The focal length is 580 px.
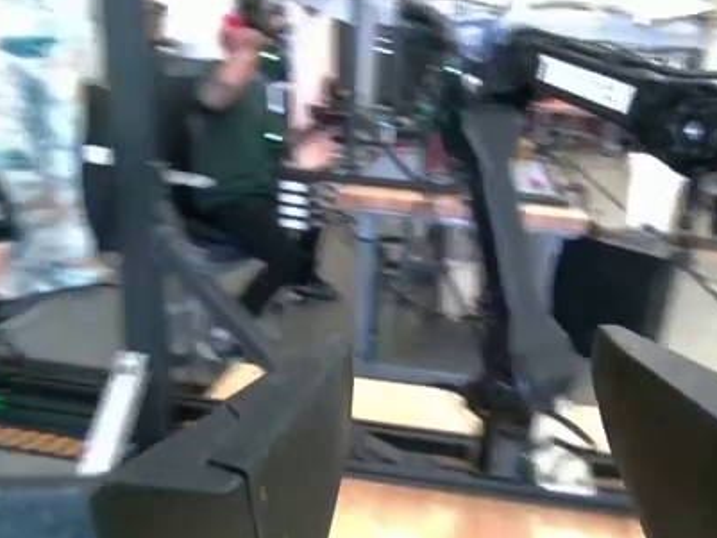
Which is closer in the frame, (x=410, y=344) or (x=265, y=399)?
(x=265, y=399)

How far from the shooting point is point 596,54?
409 mm

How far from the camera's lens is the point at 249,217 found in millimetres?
2117

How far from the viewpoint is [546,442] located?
1.938ft

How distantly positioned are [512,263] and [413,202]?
1.431 metres

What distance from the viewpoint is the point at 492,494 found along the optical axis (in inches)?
22.19

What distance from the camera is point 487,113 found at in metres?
0.510

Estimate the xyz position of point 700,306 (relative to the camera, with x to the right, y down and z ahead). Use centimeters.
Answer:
(206.2, 22.7, 334.6)

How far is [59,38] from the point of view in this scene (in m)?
2.790

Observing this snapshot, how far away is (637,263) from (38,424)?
2349 millimetres

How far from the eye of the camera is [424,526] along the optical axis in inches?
21.02

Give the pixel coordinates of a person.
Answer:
(247,104)

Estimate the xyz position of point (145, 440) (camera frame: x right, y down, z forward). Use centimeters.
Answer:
(-22.2, 18.1, 63.5)

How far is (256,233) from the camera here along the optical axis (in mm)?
2142

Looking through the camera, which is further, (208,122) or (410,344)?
(410,344)

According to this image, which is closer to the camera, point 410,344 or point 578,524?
point 578,524

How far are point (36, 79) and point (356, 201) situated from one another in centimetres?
172.5

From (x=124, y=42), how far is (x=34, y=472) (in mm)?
416
